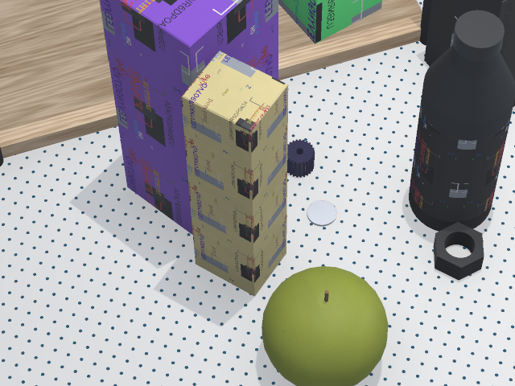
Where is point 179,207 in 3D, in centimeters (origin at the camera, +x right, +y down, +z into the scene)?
(-5.4, 1.0, 104.0)

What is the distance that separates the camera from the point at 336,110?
1117 mm

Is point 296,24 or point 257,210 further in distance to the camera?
point 296,24

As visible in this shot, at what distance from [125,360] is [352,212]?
0.637 feet

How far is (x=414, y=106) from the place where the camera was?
3.670 feet

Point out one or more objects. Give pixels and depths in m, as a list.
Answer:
- bottle [463, 126]: 0.952 m
- box [237, 170]: 0.913 m

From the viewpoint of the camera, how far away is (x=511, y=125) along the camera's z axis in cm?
110.8

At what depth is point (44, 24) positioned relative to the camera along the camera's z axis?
1.149 m

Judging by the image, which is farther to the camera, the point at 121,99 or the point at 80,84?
the point at 80,84

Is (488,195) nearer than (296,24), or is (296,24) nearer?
(488,195)

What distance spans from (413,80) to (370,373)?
0.248 meters

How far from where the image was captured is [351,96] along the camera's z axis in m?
1.125

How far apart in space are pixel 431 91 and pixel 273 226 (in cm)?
13.7

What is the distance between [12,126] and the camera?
1.095 meters

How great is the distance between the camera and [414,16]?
114.9cm

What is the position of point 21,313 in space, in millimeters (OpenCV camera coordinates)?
(-160, 82, 1024)

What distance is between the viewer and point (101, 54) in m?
1.132

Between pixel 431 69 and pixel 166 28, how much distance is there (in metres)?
0.184
